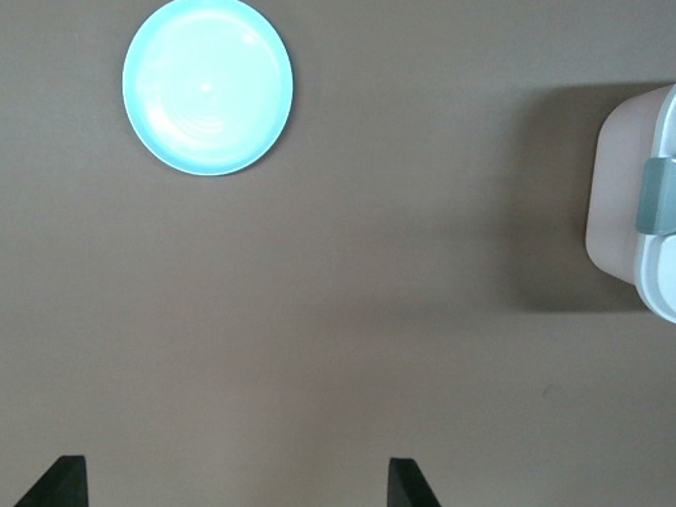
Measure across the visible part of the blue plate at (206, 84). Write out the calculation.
Actual size ≈ 18.5 cm
Edge pixels: (123, 84), (293, 84)
Size in the image = 293 − 123 = 170 px
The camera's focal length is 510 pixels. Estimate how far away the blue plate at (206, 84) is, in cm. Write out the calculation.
Depth = focal length × actual size ÷ size in the image = 510 × 18.5 ÷ 170 = 55.5 cm
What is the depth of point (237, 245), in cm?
60.7
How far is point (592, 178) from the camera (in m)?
0.57
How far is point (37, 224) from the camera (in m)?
0.61
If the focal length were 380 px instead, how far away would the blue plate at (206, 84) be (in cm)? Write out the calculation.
Depth = focal length × actual size ÷ size in the image = 380 × 18.5 ÷ 170 = 41.4 cm
